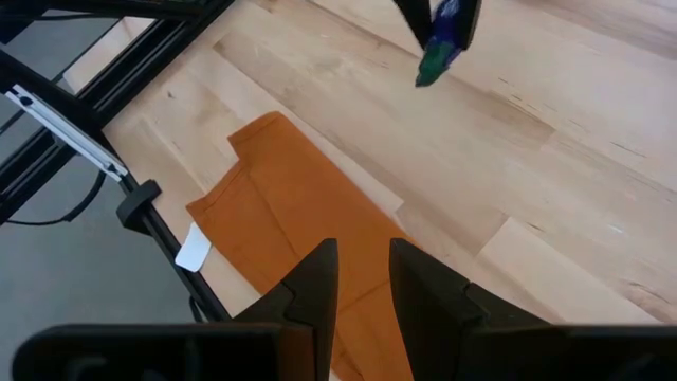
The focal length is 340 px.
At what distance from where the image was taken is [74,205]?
19.45 inches

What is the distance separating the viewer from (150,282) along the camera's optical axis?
16.09 inches

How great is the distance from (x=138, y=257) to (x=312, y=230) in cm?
24.8

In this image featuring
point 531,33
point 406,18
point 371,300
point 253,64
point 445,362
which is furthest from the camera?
point 253,64

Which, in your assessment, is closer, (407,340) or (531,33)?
(407,340)

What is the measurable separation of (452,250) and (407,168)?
0.295 feet

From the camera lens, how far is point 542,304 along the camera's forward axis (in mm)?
264

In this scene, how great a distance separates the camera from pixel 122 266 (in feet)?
1.42

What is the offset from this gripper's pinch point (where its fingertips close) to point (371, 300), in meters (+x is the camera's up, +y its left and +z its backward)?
(-0.073, -0.020, -0.184)

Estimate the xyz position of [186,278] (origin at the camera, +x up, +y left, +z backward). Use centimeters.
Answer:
(-9.2, 16.1, -36.6)

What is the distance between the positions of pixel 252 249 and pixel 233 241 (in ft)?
0.08

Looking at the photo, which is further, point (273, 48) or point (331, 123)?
point (273, 48)

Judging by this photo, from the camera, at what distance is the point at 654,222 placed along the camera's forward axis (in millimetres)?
262

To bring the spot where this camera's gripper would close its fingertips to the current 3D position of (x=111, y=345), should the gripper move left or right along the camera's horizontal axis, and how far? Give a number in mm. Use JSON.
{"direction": "left", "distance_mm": 34}

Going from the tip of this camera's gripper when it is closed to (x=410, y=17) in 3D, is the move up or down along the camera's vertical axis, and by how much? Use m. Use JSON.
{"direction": "up", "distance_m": 0.141}

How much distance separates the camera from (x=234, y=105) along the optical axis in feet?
1.45

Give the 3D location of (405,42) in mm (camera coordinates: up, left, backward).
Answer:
(175, -81, -397)

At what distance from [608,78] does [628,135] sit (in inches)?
2.41

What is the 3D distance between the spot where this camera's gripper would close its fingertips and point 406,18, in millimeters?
196

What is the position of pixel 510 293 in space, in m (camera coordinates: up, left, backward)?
(-0.081, -0.140, -0.273)

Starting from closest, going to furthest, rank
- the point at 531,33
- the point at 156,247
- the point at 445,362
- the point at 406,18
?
the point at 445,362, the point at 406,18, the point at 531,33, the point at 156,247

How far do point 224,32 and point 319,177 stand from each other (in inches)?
12.09

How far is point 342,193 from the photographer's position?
1.116 feet

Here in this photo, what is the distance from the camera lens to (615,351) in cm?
3.6

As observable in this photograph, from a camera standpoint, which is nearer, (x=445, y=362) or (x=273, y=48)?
(x=445, y=362)

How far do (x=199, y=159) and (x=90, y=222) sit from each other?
0.659ft

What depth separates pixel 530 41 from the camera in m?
0.35
